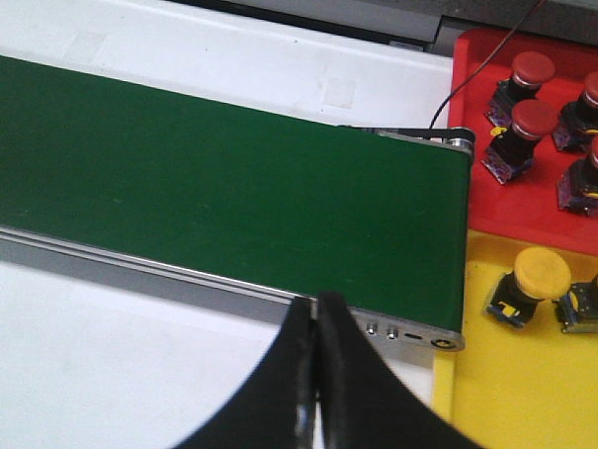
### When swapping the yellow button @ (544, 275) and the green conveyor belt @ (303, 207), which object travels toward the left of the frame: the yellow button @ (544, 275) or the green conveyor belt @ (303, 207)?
The yellow button.

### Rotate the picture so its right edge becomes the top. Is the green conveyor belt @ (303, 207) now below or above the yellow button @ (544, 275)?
Below.

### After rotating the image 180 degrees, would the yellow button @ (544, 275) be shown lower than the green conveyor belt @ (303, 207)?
No.

